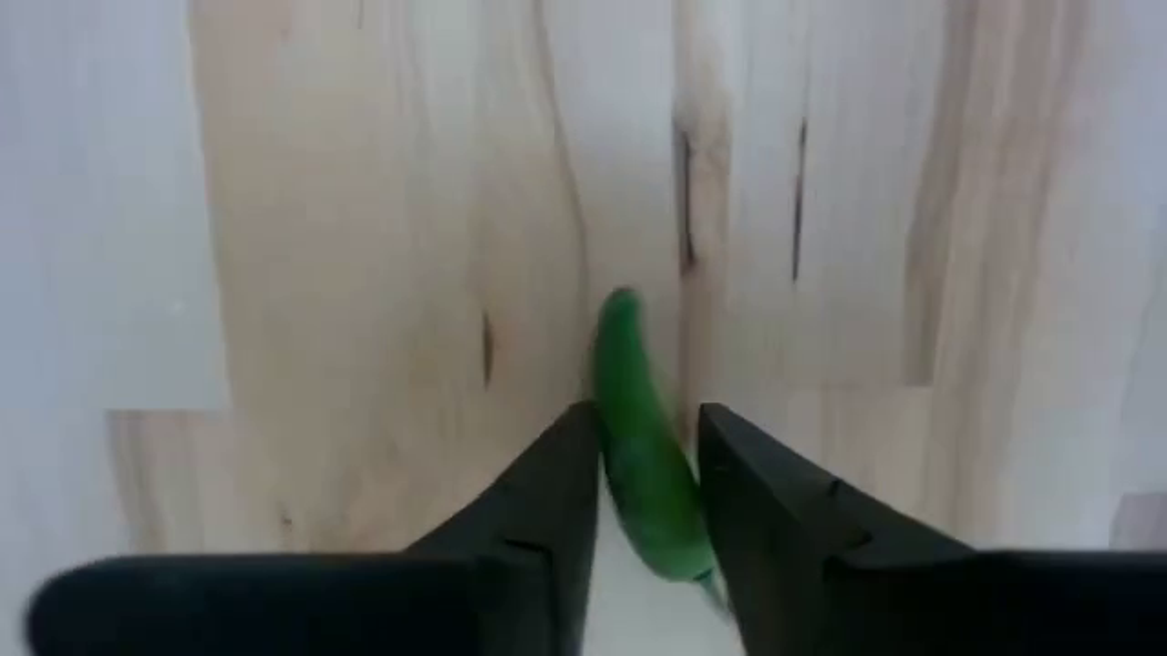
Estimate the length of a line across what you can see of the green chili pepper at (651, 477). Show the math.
True size ≈ 4.9 cm
Endpoints: (602, 308), (682, 581)
Size in pixels = sqrt((682 - 602)^2 + (581 - 308)^2) = 284 px
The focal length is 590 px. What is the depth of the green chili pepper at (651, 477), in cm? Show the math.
Depth = focal length * true size / size in pixels = 590 * 4.9 / 284 = 10.2 cm
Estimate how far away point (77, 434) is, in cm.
9.9
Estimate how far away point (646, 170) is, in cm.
10.2
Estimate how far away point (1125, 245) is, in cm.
11.7
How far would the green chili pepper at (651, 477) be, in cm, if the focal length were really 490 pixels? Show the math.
Depth = focal length * true size / size in pixels = 490 * 4.9 / 284 = 8.5 cm
